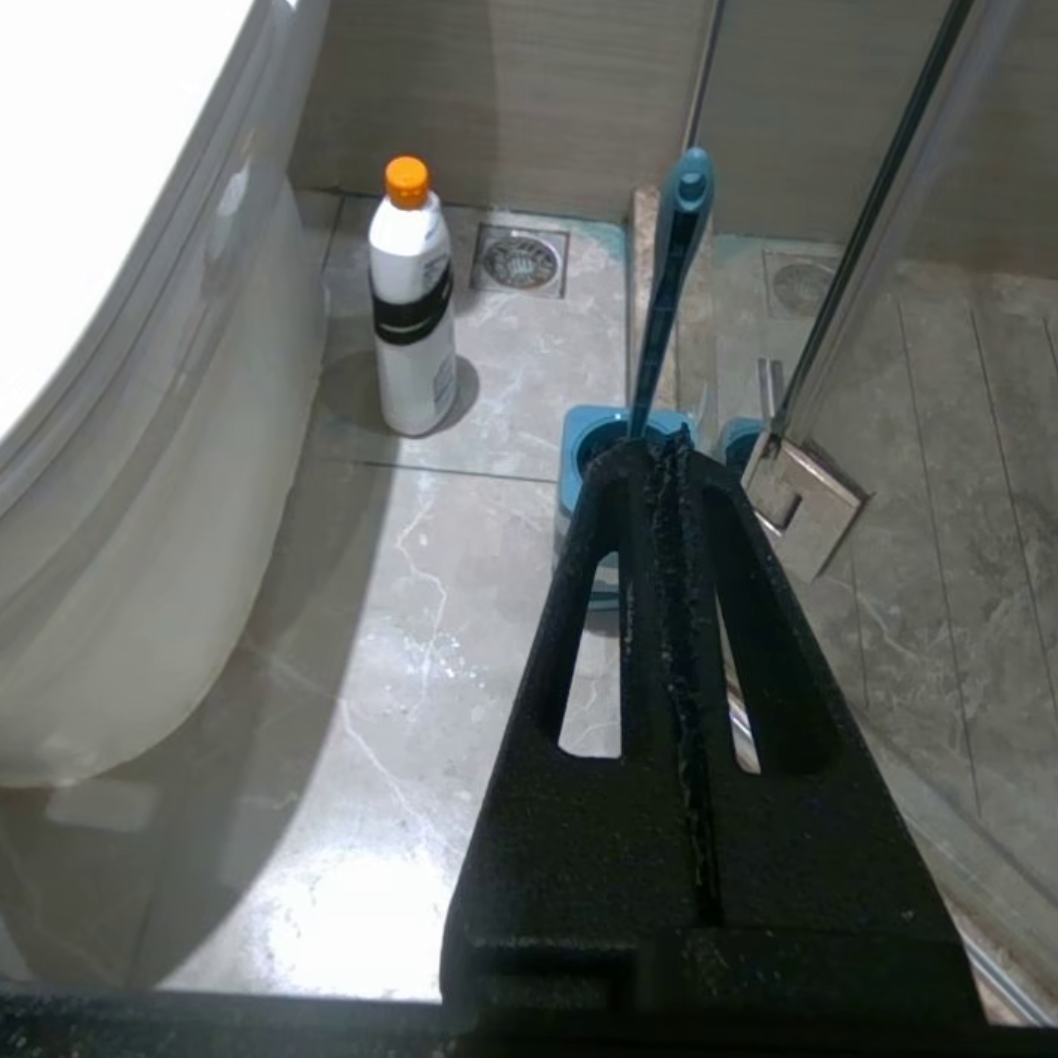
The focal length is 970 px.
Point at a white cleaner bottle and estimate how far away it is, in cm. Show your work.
Location: (411, 320)
Endpoints: (371, 298), (455, 291)
Size in the image = sqrt((455 - 371)**2 + (298 - 291)**2) = 84 px
True size ~ 7.3 cm
Depth = focal length * true size / size in the image = 970 * 7.3 / 84 = 84.3 cm
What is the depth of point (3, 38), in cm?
47.2
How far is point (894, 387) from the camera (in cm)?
45.4
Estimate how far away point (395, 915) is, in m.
0.706
